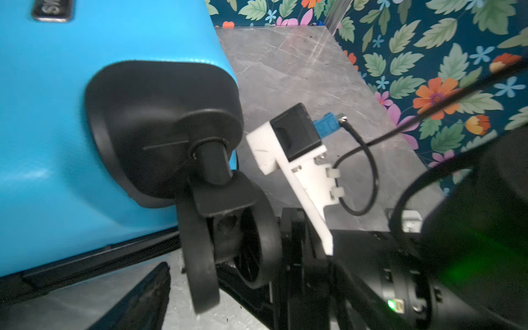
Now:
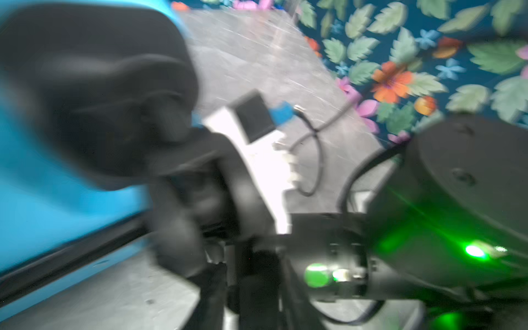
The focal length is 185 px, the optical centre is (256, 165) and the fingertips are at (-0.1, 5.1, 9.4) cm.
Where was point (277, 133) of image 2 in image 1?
[321, 149]
